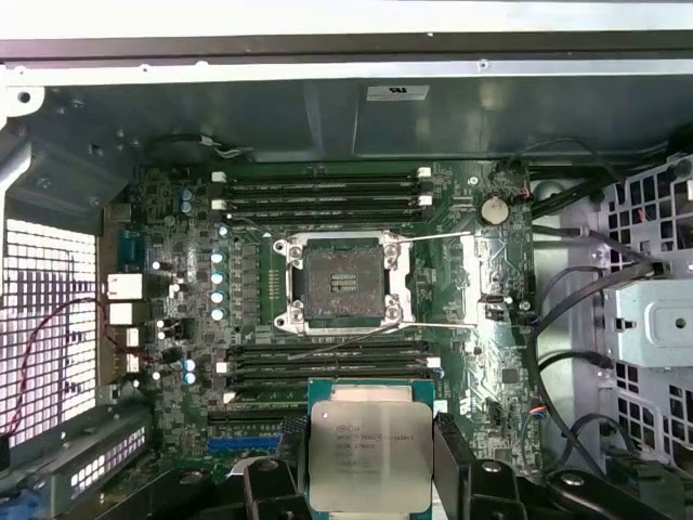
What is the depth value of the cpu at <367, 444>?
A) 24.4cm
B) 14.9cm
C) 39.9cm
B)
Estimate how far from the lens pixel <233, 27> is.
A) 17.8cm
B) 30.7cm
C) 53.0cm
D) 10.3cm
A)
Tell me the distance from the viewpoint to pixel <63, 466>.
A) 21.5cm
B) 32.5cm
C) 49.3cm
A)
